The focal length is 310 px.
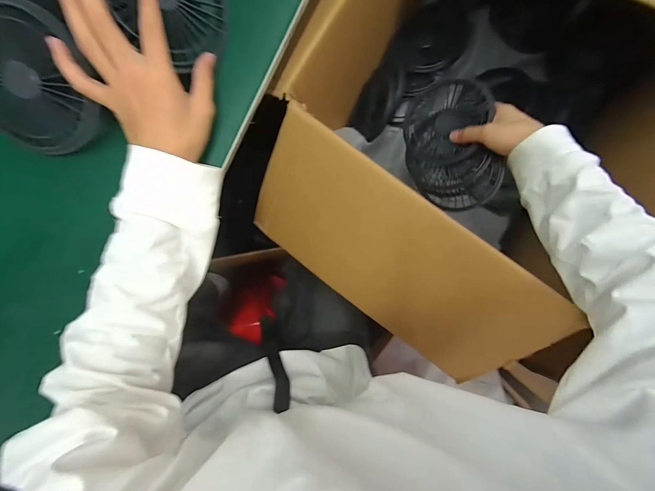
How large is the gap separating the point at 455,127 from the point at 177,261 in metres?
0.438

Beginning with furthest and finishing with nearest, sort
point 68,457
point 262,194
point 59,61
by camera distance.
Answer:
point 262,194, point 59,61, point 68,457

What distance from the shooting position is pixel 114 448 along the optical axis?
0.258 meters

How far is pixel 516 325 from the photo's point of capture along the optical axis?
38.2 cm

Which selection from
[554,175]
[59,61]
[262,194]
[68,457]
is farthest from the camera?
[262,194]

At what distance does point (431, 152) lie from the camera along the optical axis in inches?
19.53

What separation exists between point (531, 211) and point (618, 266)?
121mm

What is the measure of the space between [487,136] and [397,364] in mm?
553

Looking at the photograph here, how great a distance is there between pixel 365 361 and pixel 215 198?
0.389 metres

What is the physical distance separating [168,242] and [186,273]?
4.2 centimetres

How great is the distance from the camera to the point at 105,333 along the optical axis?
284mm

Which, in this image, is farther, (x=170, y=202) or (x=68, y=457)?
(x=170, y=202)

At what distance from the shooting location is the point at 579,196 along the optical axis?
0.321 m

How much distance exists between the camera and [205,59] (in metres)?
0.325

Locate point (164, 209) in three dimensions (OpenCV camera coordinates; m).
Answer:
(-0.171, -0.038, 0.325)

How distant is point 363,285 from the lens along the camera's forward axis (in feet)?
1.651

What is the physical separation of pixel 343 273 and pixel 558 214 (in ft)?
0.989

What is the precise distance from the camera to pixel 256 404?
0.442 m

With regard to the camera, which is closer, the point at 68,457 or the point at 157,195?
the point at 68,457

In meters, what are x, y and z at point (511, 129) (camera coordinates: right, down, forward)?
(0.241, -0.153, 0.397)

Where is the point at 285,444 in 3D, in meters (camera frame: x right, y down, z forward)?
(-0.038, 0.179, 0.279)

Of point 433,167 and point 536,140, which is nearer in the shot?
point 536,140

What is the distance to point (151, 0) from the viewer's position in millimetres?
281
